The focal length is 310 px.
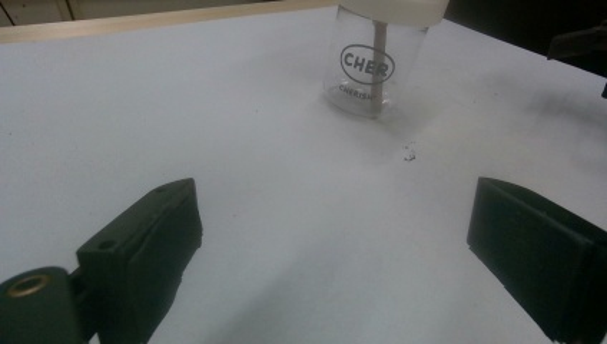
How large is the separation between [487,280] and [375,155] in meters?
0.111

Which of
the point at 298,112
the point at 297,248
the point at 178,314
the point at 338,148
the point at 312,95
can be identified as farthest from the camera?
the point at 312,95

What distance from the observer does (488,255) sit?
8.4 centimetres

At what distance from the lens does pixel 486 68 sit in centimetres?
42.2

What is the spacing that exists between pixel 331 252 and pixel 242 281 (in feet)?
0.165

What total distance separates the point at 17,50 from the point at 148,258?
32.4 cm

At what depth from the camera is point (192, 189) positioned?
8.5 cm

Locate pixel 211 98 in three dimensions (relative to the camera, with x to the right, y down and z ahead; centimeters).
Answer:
(-7.7, -6.2, 26.4)

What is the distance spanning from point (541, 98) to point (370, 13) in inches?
11.90

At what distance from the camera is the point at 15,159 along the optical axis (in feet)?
0.601

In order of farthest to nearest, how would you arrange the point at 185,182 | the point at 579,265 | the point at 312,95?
the point at 312,95 > the point at 185,182 > the point at 579,265

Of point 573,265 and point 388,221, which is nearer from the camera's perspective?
point 573,265

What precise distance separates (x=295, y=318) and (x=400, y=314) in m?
0.052

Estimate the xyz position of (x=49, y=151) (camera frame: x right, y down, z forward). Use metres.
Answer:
(-0.158, -0.013, 0.192)

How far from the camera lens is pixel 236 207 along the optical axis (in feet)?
0.603

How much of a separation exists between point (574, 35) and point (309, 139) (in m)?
0.316

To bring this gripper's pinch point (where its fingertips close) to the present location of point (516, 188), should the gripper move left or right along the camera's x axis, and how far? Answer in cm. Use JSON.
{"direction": "right", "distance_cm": 4.7}

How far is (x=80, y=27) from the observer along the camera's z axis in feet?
1.167

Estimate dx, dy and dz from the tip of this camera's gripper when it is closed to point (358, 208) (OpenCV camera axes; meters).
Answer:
(0.026, 0.017, 0.086)

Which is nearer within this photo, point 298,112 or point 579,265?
point 579,265

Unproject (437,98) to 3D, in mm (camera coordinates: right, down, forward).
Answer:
(145, -79, 332)

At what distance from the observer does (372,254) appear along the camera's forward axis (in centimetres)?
17.5

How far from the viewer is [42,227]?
0.508ft

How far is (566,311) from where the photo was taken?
6.3 centimetres

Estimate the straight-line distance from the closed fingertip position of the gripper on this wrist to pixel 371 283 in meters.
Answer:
0.075

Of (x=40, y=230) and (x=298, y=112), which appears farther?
(x=298, y=112)

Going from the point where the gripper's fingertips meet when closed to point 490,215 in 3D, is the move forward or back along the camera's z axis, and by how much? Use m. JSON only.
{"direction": "back", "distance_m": 0.029}
